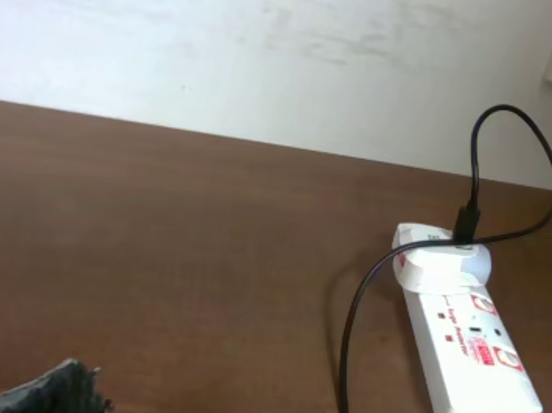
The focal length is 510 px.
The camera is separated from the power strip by 11.9 inches.
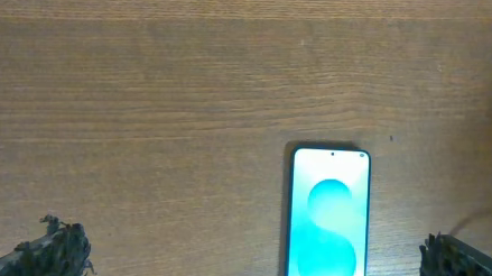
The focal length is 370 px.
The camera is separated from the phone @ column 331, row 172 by 13.1 inches.
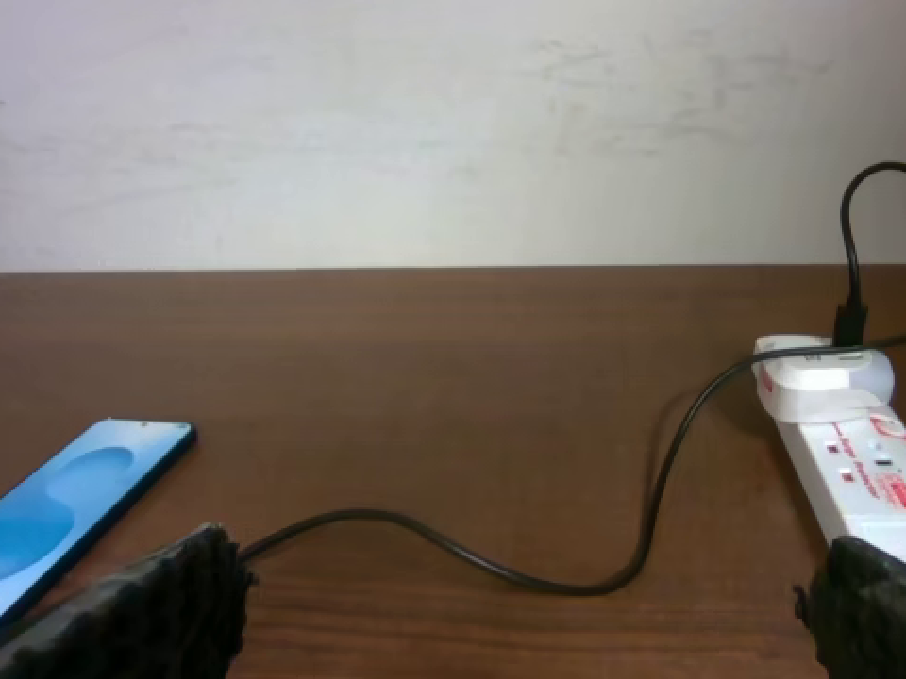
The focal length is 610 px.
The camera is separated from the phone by 12.2 inches.
